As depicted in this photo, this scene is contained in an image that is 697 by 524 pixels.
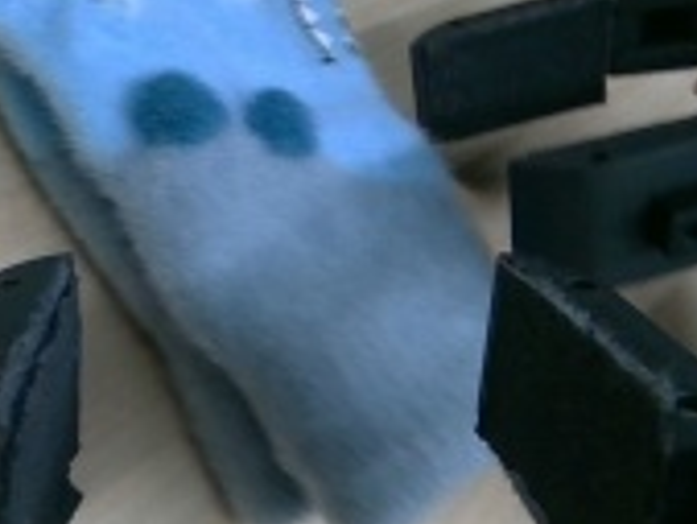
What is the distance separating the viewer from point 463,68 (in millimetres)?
177

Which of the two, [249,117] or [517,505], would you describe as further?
[517,505]

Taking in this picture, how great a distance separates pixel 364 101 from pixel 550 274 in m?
0.070

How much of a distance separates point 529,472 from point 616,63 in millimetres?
118

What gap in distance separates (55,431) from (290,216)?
56 mm

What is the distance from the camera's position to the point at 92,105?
11.8 centimetres

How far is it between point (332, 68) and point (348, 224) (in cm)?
3.3

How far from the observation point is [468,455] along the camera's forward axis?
0.134 metres

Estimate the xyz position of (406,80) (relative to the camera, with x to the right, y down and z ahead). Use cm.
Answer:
(1.3, -4.2, 21.2)

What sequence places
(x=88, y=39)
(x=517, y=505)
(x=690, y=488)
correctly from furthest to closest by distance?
(x=517, y=505), (x=88, y=39), (x=690, y=488)

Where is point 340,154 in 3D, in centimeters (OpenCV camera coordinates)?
(-0.2, -1.7, 14.3)

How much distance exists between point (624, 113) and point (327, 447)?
0.656ft

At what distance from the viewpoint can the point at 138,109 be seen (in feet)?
0.394

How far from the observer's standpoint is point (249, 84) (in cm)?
13.6

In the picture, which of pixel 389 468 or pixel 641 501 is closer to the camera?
pixel 641 501

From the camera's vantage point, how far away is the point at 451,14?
0.240m

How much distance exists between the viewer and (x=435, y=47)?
17.4 centimetres

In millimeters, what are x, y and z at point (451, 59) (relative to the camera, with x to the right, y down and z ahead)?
(19, -39, 176)

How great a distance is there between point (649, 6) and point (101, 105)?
11.6cm

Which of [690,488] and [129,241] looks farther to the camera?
[129,241]

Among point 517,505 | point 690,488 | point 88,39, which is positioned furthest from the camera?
point 517,505

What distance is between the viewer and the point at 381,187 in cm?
14.6

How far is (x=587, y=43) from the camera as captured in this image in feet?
0.600
